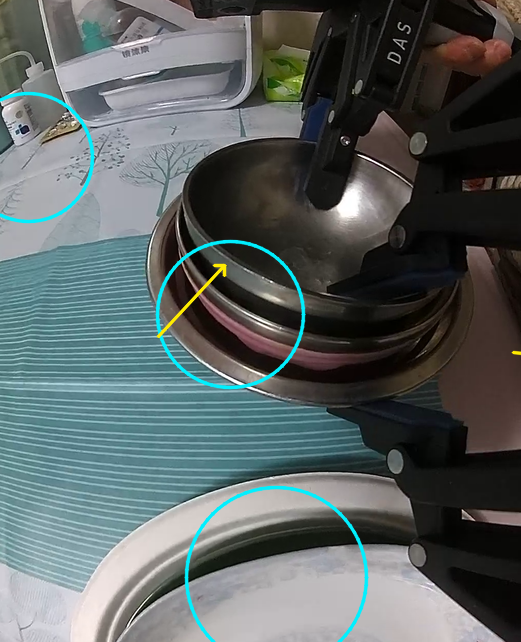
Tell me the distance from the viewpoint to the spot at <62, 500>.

It's 122 mm away.

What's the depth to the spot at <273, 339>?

It's about 100 mm away.

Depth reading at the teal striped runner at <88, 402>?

It's 151 mm away.

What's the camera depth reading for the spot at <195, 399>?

Maybe 153 mm.

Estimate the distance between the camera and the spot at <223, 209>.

It's roughly 141 mm from the lens.

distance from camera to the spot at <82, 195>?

248 mm, roughly.

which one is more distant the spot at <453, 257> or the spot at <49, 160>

My answer is the spot at <49, 160>.

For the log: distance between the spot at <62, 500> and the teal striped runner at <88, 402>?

approx 57 mm

